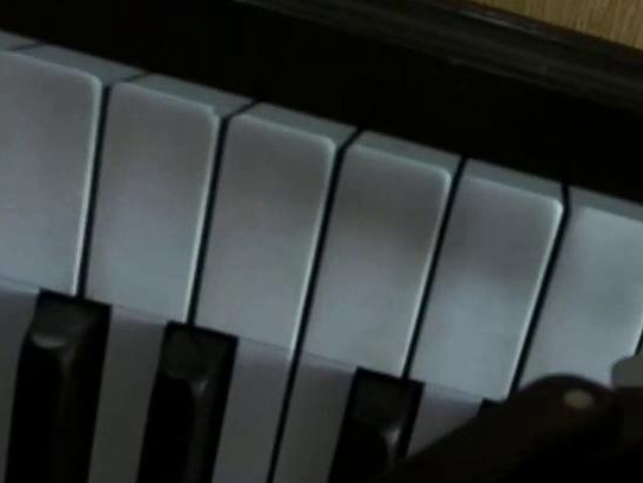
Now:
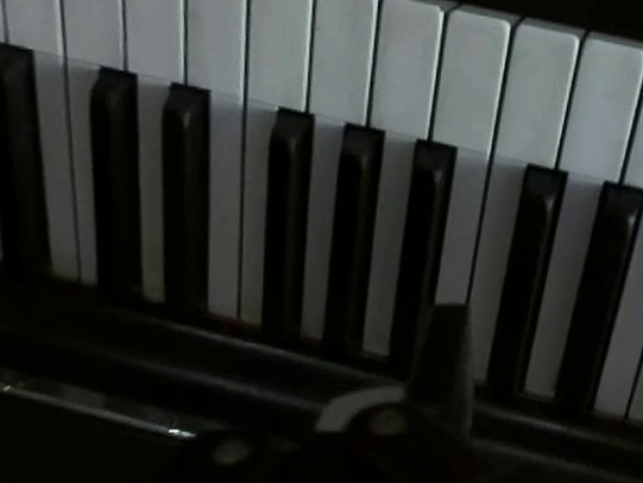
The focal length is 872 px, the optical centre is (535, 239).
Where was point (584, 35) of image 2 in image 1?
[459, 169]
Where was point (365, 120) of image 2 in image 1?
[76, 286]
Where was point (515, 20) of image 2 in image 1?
[345, 138]
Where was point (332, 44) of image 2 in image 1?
[16, 157]
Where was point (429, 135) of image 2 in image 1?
[190, 315]
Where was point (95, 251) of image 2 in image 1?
out of view
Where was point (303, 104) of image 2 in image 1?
out of view
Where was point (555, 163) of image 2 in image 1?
[404, 368]
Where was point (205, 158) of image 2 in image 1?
out of view
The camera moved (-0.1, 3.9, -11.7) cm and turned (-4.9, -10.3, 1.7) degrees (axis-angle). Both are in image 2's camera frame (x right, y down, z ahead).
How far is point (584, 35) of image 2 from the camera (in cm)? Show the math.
Same point in image 1: (459, 169)
Lens distortion: small
Corrected for the turn = (459, 169) rotated by (4.9, 10.3, -1.7) degrees = (613, 93)
Shift in y = 93 - 35 = 58 px
Pixels from centre = 93 - 239 = -146 px
Depth = (focal length * move down - pixels from centre * move ahead) / shift = (872 * 3.9 - (-146) * (-11.7)) / 58 = (3400.8 - 1708.2) / 58 = 1692.6 / 58 = 29.2 cm
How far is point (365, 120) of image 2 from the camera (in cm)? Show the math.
Same point in image 1: (76, 286)
Lens distortion: small
Corrected for the turn = (76, 286) rotated by (4.9, 10.3, -1.7) degrees = (262, 221)
Shift in x = 262 - 365 = -103 px
Pixels from centre = 262 - 535 = -273 px
Depth = (focal length * move right - pixels from centre * move ahead) / shift = (872 * (-0.1) - (-273) * (-11.7)) / (-103) = (-87.2 - 3194.1) / (-103) = -3281.3 / (-103) = 31.9 cm
